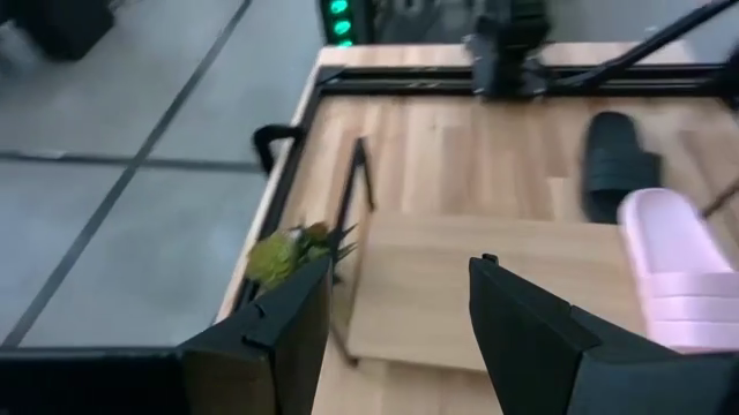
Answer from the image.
Along the gripper's forward direction, how far do the fingertips have left to the pink slide? Use a full sentence.
=> The forward distance from the fingertips along the gripper's axis to the pink slide is 22.3 cm.
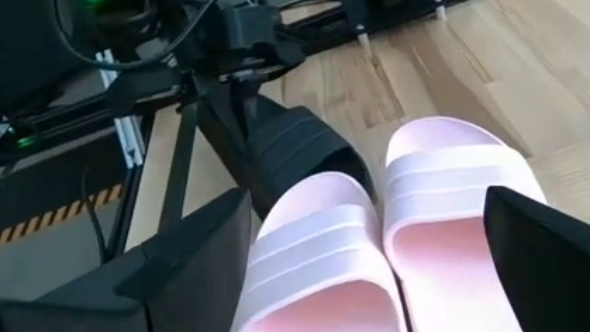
Along the gripper's forward direction, how far do the fingertips have left to the pink slide at 451,161? Use a full sentence.
=> The forward distance from the fingertips along the gripper's axis to the pink slide at 451,161 is 16.5 cm.
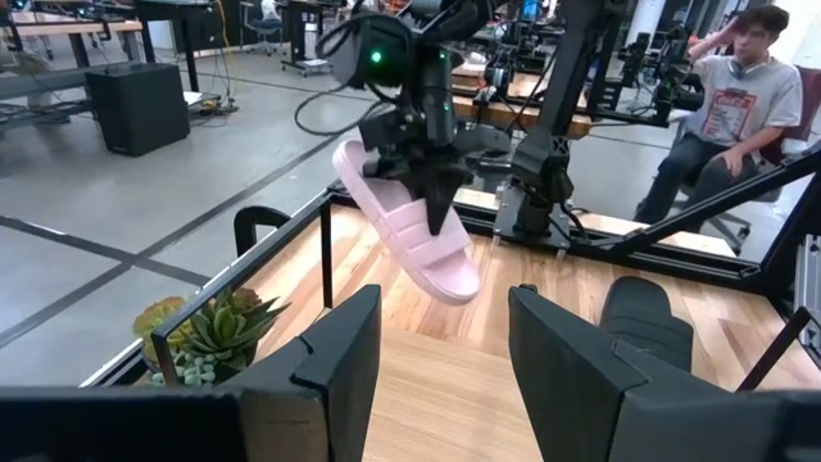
Along the gripper's forward direction, how far do the fingertips have left to the pink slide? Use a full sentence.
=> The forward distance from the fingertips along the gripper's axis to the pink slide is 32.6 cm.
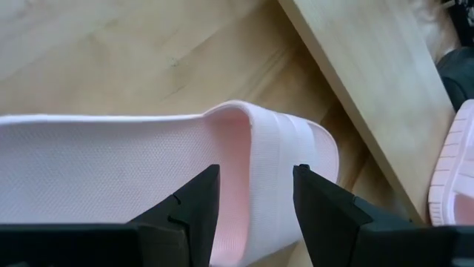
Along the gripper's forward direction, how far do the fingertips have left to the pink slide at 91,167? Use a full sentence.
=> The forward distance from the fingertips along the gripper's axis to the pink slide at 91,167 is 3.2 cm.
